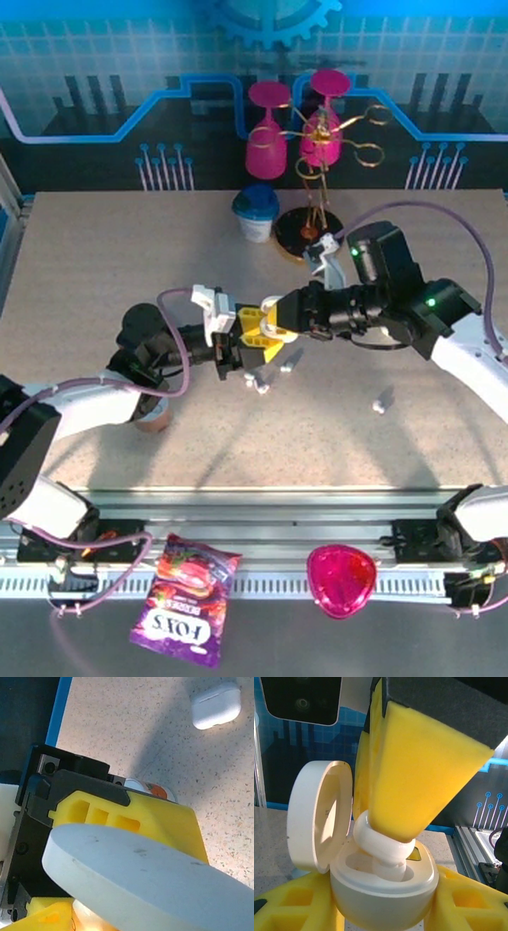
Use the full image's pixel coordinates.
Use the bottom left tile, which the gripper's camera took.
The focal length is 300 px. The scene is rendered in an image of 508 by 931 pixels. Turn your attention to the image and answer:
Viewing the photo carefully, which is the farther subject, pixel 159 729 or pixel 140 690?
pixel 140 690

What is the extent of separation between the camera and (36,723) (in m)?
0.696

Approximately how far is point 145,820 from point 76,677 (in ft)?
1.958

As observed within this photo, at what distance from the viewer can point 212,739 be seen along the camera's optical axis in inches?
14.99

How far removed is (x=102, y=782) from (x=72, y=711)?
549 mm

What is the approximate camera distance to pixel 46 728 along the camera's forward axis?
2.356ft

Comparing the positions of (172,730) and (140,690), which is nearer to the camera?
(172,730)

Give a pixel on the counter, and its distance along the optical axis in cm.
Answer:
(152,691), 46.0 cm

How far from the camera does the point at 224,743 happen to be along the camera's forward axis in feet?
1.213

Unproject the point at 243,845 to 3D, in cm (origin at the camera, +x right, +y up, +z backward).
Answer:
(12.7, -4.6, -34.4)

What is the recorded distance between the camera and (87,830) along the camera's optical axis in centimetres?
8.9

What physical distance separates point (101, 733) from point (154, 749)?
0.459 ft

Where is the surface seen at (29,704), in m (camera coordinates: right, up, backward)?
(-0.225, 0.229, -0.670)

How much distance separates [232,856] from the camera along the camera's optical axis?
13.80 inches

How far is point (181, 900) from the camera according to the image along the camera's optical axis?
63 mm

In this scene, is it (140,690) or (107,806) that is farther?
(140,690)

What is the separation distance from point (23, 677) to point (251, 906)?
69.7cm

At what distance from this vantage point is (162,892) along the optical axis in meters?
0.064
